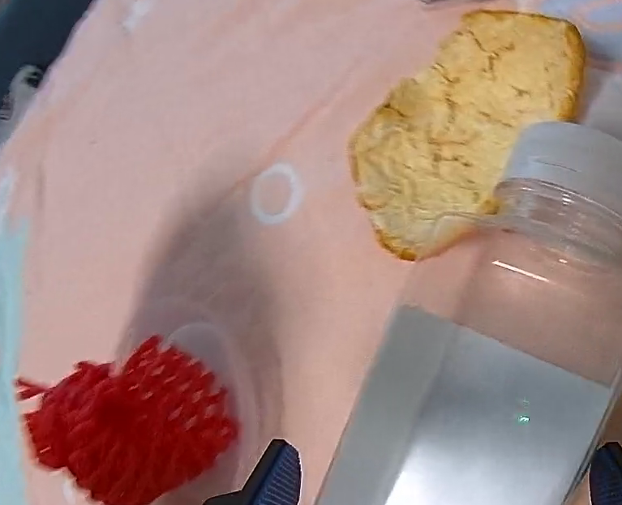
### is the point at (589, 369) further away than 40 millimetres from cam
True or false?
true

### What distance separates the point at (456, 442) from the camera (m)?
around 0.095 metres

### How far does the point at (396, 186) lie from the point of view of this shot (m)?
around 0.146 metres

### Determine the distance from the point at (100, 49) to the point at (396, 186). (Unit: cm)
around 35.7 centimetres

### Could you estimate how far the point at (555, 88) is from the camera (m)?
around 0.119 metres

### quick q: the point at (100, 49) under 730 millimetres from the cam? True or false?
true

